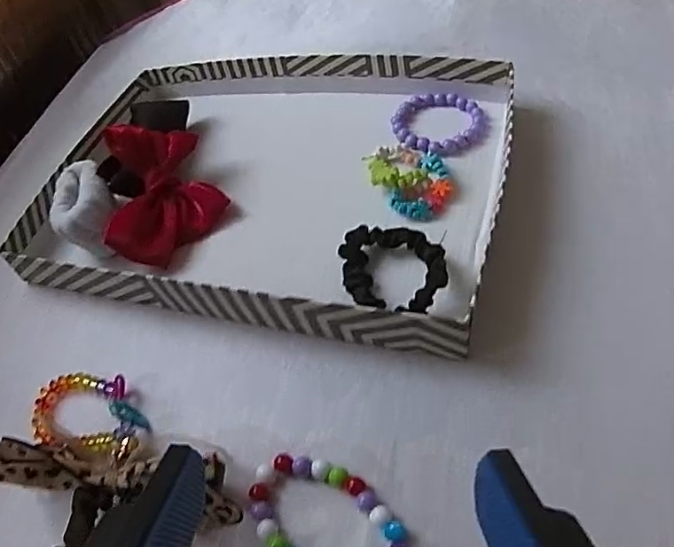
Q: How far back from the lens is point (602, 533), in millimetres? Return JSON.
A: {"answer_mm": 196}
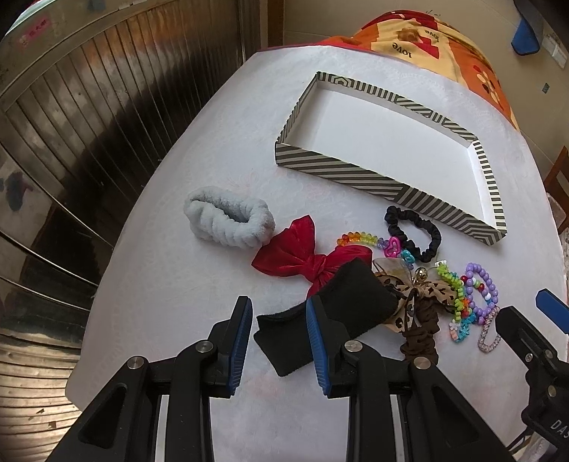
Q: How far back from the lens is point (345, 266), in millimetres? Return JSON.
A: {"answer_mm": 162}
